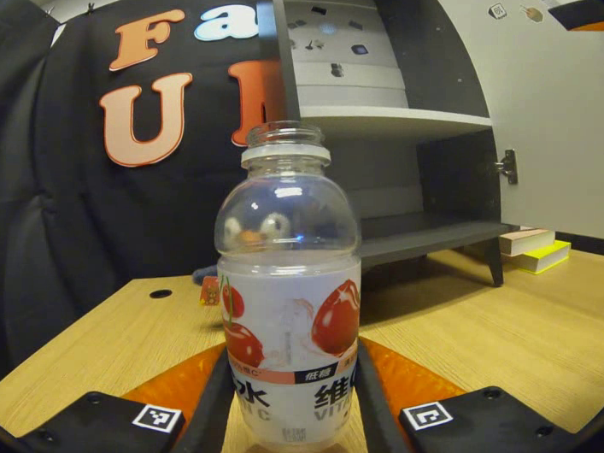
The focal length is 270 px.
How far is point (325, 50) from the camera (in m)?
0.581
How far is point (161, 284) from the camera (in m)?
0.682
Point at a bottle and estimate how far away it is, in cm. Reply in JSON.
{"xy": [287, 236], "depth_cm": 9.5}
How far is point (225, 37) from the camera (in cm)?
68.7
